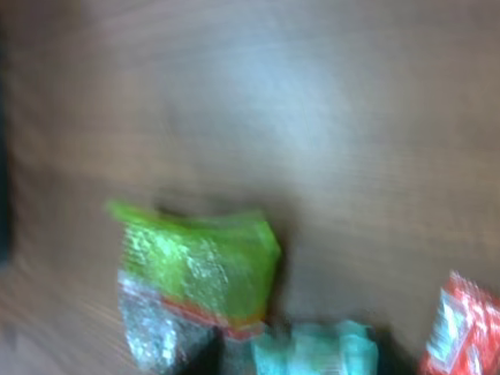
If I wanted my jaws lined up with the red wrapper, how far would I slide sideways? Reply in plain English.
The lateral offset of the red wrapper from the gripper fingertips is 8.4 centimeters to the right.
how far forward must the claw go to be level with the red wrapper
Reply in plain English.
The axial distance from the jaws to the red wrapper is 6.6 centimeters.
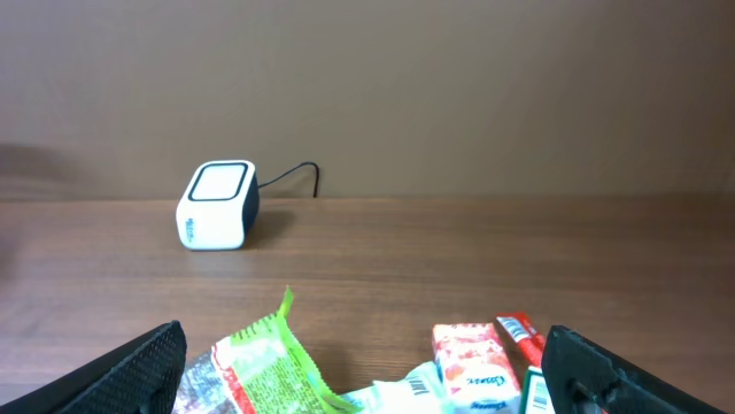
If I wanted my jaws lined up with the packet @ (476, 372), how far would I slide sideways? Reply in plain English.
The lateral offset of the packet @ (476, 372) from the gripper fingertips is 7.8 centimeters to the right.
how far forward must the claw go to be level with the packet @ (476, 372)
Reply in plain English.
The axial distance from the jaws to the packet @ (476, 372) is 11.8 centimeters.
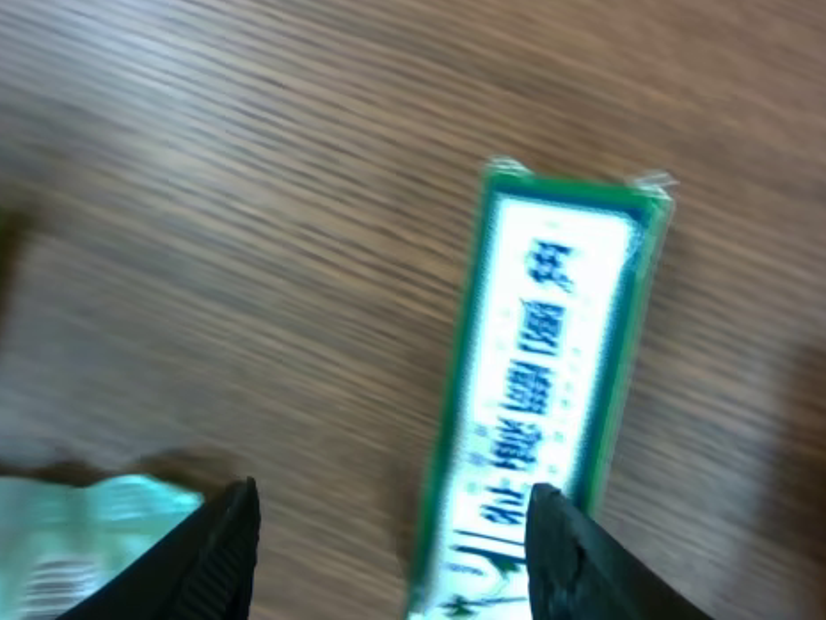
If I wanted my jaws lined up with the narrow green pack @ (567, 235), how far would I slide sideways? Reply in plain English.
The lateral offset of the narrow green pack @ (567, 235) from the gripper fingertips is 3.2 centimeters to the right.
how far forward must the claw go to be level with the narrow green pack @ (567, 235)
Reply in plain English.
The axial distance from the jaws to the narrow green pack @ (567, 235) is 2.6 centimeters.
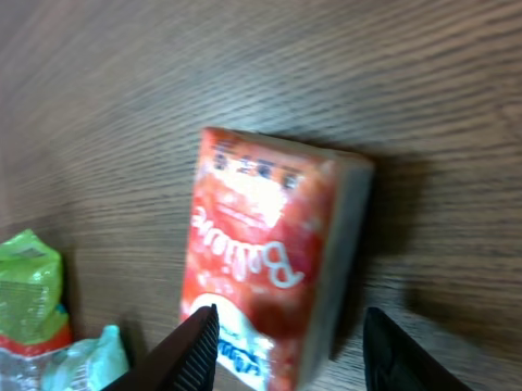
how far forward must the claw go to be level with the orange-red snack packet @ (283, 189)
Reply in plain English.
The axial distance from the jaws to the orange-red snack packet is 1.1 centimeters.
